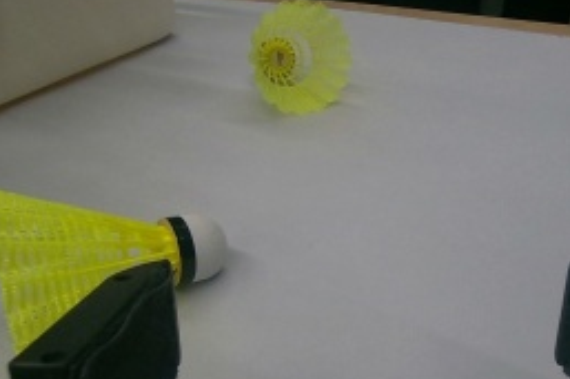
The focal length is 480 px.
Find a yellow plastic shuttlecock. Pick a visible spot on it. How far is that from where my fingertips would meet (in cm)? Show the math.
Where the fingertips would meet: at (363, 280), depth ≈ 11.2 cm
Yellow plastic shuttlecock: at (300, 58), depth ≈ 30.0 cm
Forward = object depth - fingertip depth = 30.0 - 11.2 = 18.8 cm
Right of the fingertips ≈ -2.4 cm
Down from the fingertips ≈ -12.7 cm
Distance = √(forward² + right² + down²) = √(18.8² + (-2.4)² + (-12.7)²) = 22.8 cm
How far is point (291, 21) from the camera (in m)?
0.29
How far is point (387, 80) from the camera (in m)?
0.34
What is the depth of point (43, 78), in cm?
34.8
